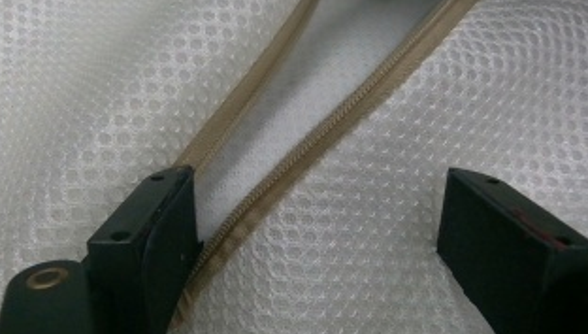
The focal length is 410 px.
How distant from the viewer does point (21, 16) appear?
0.433ft

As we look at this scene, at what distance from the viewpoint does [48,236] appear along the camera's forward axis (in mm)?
88

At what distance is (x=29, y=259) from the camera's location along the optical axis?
87 mm

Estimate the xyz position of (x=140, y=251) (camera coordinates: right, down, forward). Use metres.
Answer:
(-0.025, 0.014, 0.065)

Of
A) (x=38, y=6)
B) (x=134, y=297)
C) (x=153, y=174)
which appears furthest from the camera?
(x=38, y=6)

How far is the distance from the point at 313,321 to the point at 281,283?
0.011m

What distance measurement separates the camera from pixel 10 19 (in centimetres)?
13.1

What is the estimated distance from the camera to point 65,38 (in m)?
0.132

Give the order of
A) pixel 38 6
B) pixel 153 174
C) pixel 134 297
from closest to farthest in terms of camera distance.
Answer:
pixel 134 297
pixel 153 174
pixel 38 6

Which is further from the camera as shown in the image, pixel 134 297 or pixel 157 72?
pixel 157 72

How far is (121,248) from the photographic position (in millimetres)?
63

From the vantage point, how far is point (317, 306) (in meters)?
0.093

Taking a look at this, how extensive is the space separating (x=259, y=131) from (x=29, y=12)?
9.3cm

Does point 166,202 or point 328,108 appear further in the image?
point 328,108

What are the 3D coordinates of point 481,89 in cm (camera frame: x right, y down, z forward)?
(4.7, -1.9, 10.4)

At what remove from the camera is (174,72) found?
0.103 metres

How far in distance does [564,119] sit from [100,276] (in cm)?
11.2

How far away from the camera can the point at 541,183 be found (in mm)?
101

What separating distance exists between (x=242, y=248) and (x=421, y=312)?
0.143 feet

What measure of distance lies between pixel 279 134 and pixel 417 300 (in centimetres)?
5.2

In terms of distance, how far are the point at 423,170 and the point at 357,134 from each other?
1.9cm

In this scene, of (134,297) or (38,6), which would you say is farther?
(38,6)

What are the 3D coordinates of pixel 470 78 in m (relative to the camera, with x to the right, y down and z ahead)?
(0.044, -0.022, 0.104)
